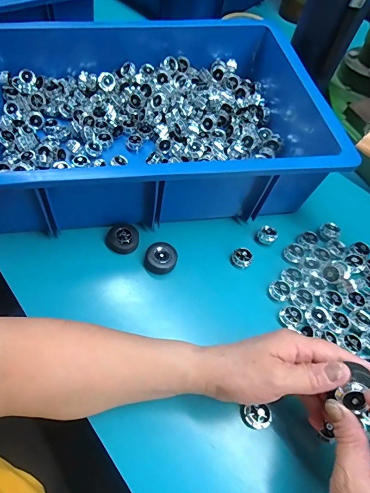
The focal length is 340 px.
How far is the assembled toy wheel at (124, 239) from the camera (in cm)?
42.0
